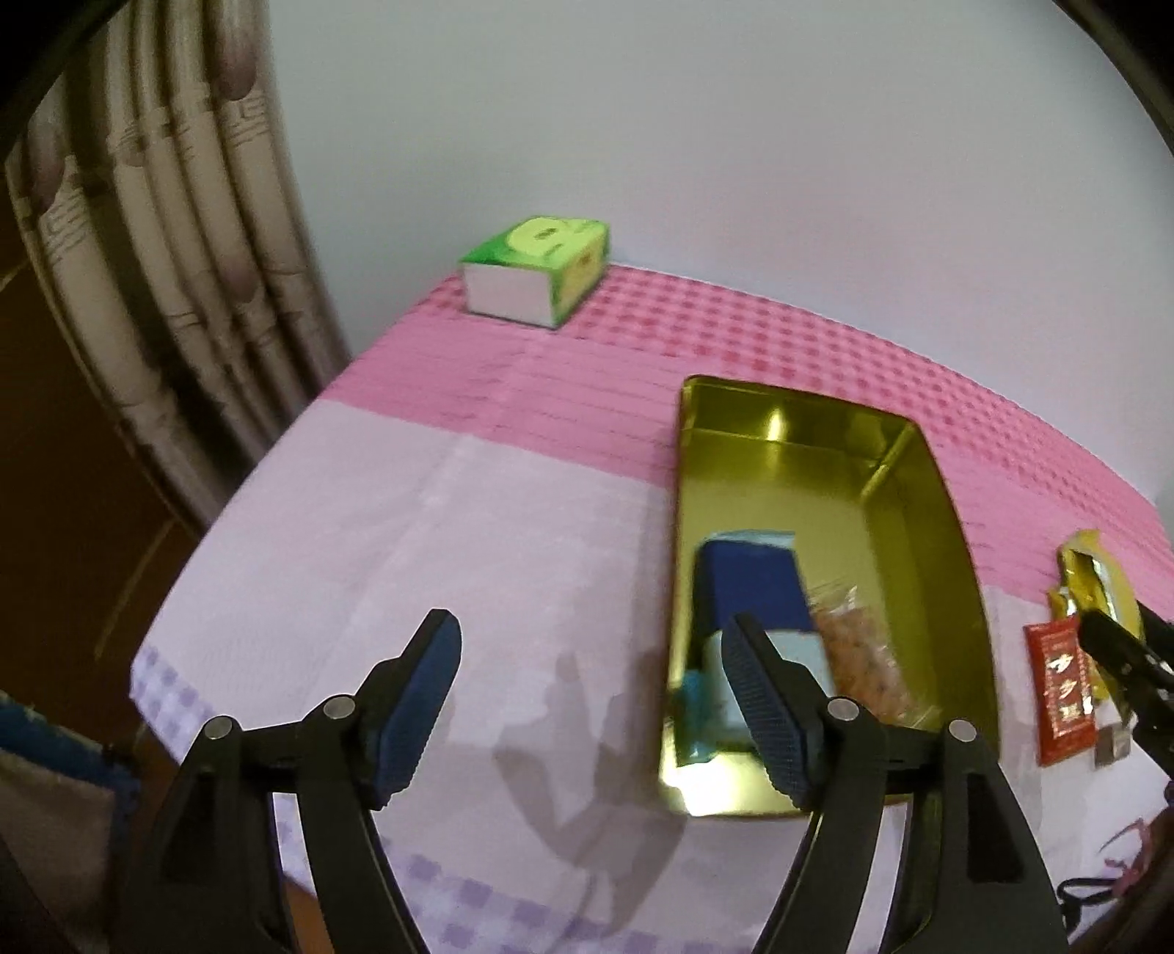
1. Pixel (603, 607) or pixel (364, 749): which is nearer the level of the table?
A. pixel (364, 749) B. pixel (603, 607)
B. pixel (603, 607)
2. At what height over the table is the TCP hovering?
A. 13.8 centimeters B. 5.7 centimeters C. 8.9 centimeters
C. 8.9 centimeters
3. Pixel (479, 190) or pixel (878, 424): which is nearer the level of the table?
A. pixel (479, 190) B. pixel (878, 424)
B. pixel (878, 424)
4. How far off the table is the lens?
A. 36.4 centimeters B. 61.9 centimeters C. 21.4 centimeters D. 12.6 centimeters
C. 21.4 centimeters
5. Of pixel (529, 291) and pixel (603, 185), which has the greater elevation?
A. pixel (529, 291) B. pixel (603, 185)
B. pixel (603, 185)
